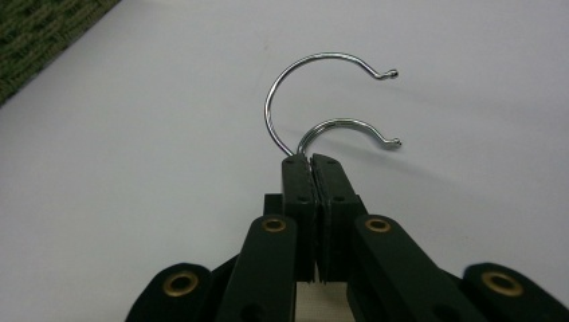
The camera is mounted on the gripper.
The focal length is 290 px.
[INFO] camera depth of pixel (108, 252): 15.0 cm
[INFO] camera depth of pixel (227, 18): 23.6 cm
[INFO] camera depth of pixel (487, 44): 17.8 cm
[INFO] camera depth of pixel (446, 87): 16.7 cm
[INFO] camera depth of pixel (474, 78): 16.7 cm
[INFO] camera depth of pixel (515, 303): 5.2 cm
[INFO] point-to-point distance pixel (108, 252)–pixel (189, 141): 7.4 cm
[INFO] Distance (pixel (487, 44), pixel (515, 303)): 18.0 cm
